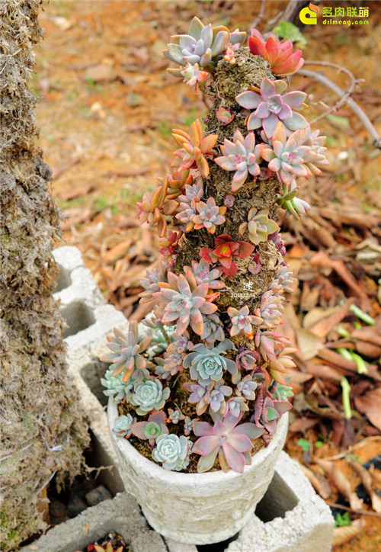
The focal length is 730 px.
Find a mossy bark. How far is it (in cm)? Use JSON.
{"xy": [243, 196], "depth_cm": 84.0}
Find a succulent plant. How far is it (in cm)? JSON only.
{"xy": [200, 45], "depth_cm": 78.8}
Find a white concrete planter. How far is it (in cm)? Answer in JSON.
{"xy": [196, 491], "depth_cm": 91.3}
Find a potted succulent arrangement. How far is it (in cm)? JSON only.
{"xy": [216, 296], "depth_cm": 85.4}
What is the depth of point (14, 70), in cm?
84.2
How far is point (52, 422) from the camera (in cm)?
104.0
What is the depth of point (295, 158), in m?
0.773
